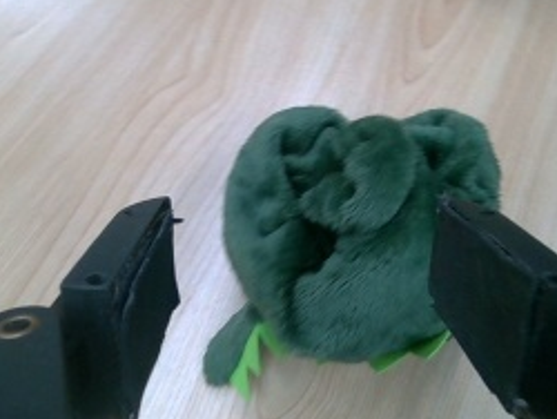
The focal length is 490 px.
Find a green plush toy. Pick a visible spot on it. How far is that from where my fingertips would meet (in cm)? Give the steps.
Where the fingertips would meet: at (295, 237), depth: about 11.4 cm
Green plush toy: at (337, 181), depth: about 16.4 cm
Ahead = object depth - fingertip depth = 16.4 - 11.4 = 5.0 cm
Right of the fingertips: about 1.8 cm
Down from the fingertips: about -1.5 cm
Distance = sqrt(ahead^2 + right^2 + down^2) = sqrt(5.0^2 + 1.8^2 + (-1.5)^2) = 5.5 cm
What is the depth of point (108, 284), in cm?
7.1
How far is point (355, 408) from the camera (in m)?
0.215
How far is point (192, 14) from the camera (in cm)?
29.8
